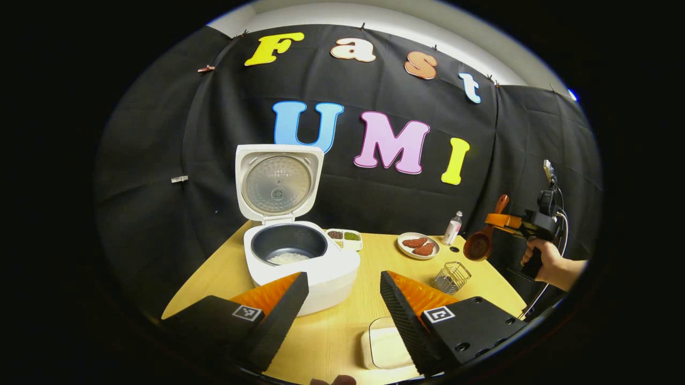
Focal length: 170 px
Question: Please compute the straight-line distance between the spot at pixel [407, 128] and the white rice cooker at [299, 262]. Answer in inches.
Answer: That's roughly 30.3 inches.

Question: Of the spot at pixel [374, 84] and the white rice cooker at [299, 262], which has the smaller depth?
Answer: The nearer one is the white rice cooker at [299, 262].

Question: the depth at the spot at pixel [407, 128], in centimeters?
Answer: Depth: 71.7 centimeters.

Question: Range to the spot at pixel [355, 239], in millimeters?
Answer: 707 millimeters or so.

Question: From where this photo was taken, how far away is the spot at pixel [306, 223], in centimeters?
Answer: The spot at pixel [306, 223] sits about 53.1 centimeters away.

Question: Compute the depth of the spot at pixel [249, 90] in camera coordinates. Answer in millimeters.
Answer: It's 595 millimeters away.

